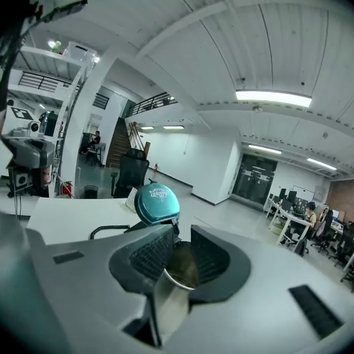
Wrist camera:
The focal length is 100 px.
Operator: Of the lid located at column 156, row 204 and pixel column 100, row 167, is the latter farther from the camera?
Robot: yes
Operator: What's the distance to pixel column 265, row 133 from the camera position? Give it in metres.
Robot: 2.58m
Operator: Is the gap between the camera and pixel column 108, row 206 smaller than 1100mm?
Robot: yes
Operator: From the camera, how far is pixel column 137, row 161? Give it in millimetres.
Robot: 1780mm
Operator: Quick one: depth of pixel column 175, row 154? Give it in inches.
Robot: 187in
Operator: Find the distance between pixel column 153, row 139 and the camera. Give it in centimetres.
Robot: 583cm
